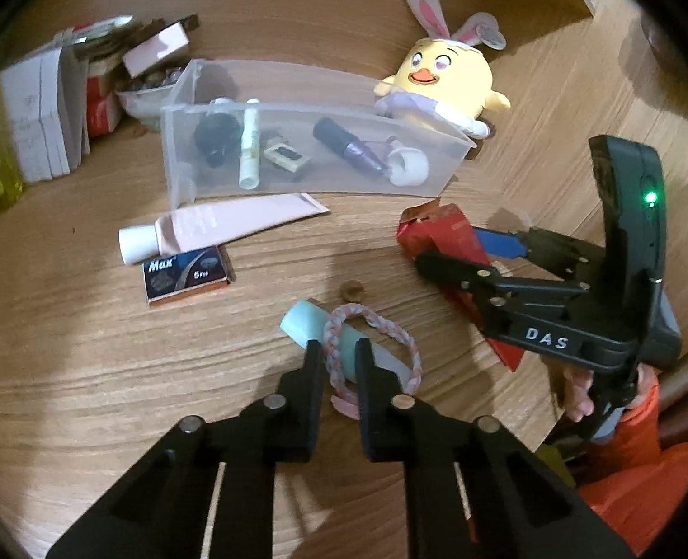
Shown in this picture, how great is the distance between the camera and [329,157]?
0.626 ft

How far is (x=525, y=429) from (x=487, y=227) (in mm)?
213

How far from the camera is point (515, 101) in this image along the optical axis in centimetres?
29.9

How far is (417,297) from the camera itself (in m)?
0.183

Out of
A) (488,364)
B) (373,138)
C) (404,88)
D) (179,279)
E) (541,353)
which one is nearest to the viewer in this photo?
(541,353)

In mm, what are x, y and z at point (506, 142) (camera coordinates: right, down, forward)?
(254, -213, 341)

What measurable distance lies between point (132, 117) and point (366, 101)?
30.3cm

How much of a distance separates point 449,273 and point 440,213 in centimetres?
5.1

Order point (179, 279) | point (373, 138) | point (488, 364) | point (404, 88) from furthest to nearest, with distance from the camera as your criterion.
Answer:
point (404, 88), point (373, 138), point (488, 364), point (179, 279)

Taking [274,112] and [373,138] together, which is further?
[373,138]

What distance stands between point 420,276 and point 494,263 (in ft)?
0.307

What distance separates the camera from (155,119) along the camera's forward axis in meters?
0.215

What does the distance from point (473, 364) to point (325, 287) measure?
0.109 meters

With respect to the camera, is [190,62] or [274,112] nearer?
[274,112]

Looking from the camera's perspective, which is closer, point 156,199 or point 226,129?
point 226,129

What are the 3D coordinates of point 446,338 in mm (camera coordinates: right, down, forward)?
(67, 38, 169)

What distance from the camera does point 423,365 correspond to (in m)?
0.152

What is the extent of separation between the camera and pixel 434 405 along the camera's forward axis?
0.138 metres

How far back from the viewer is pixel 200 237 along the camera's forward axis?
15.0cm

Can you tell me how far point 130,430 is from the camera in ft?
0.278

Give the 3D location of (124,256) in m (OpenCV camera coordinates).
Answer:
(-0.122, -0.013, 0.119)

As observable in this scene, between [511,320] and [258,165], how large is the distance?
0.589ft

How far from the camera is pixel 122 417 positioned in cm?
8.7
